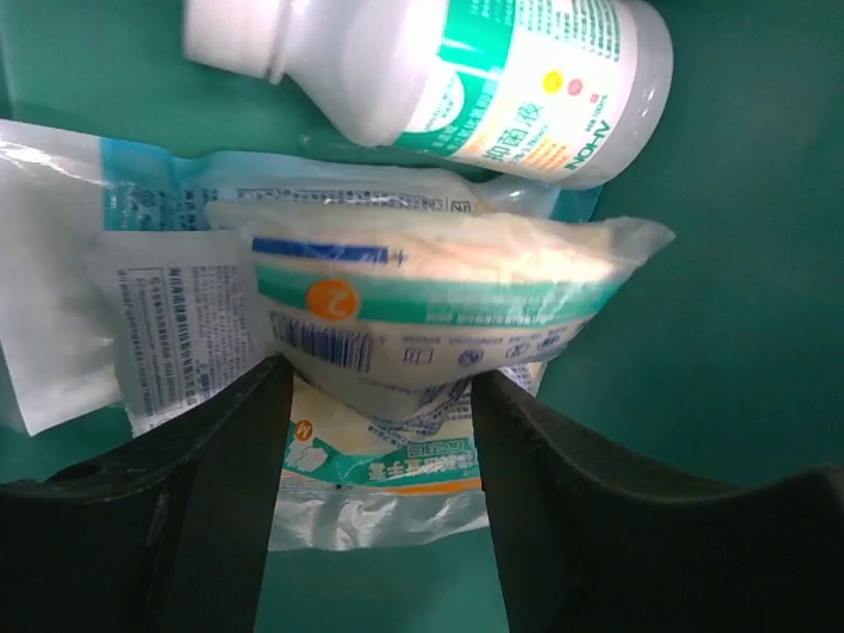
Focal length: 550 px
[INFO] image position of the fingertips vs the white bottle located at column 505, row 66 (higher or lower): Lower.
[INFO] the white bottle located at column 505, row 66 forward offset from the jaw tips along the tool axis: 2 cm.
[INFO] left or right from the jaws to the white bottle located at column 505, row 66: Right.
